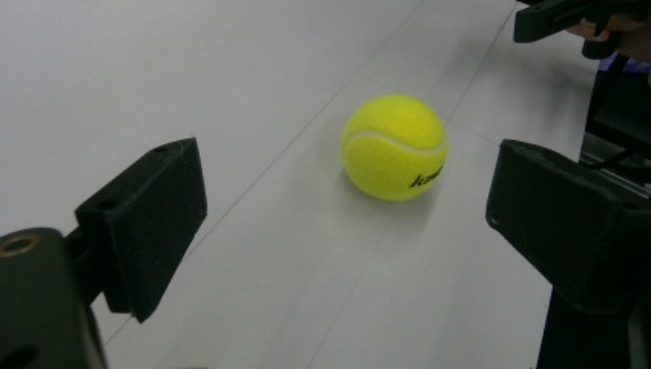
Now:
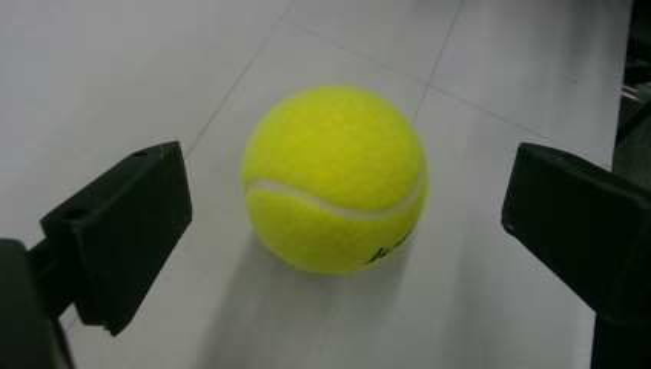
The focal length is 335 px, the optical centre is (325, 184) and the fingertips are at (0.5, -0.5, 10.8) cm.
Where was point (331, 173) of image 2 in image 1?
[399, 126]
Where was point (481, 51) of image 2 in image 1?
[486, 104]
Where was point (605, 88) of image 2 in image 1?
[571, 137]
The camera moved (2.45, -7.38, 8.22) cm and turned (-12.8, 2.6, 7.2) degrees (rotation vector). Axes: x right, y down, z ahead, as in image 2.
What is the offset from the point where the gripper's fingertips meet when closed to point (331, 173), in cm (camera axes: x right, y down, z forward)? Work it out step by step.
Match in image 1: (399, 126)
Lens distortion: small
Without the rotation = (399, 126) rotated by (12.8, -2.6, -7.2) degrees = (375, 37)
Disparity in y = 37 − 173 = -136 px
Pixels from centre = 37 − 184 = -147 px
Depth = (focal length × move down − pixels from centre × move ahead) / disparity = (335 × (-7.38) − (-147) × 8.22) / (-136) = (-2472.3 − (-1208.34)) / (-136) = -1263.96 / (-136) = 9.3 cm
Right of the camera = (x − centre x) × depth / focal length = (331 − 325) × 9.3 / 335 = 0.2 cm
Down from the camera = (y − centre y) × depth / focal length = (173 − 184) × 9.3 / 335 = -0.3 cm
Offset = (right, down, depth) − fingertips = (0.2, -0.3, 9.3) − (0.5, -0.5, 10.8) = (-0.3, 0.2, -1.5) cm
Would the fingertips close on that exact spot? yes
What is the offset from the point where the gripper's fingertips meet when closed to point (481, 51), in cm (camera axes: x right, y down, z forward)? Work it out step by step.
Match in image 1: (486, 104)
Lens distortion: small
Without the rotation = (486, 104) rotated by (12.8, -2.6, -7.2) degrees = (464, 1)
Disparity in y = 1 − 51 = -50 px
Pixels from centre = 1 − 184 = -183 px
Depth = (focal length × move down − pixels from centre × move ahead) / disparity = (335 × (-7.38) − (-183) × 8.22) / (-50) = (-2472.3 − (-1504.26)) / (-50) = -968.04 / (-50) = 19.4 cm
Right of the camera = (x − centre x) × depth / focal length = (481 − 325) × 19.4 / 335 = 9.0 cm
Down from the camera = (y − centre y) × depth / focal length = (51 − 184) × 19.4 / 335 = -7.7 cm
Offset = (right, down, depth) − fingertips = (9.0, -7.7, 19.4) − (0.5, -0.5, 10.8) = (8.5, -7.2, 8.6) cm
Would the fingertips close on that exact spot? no
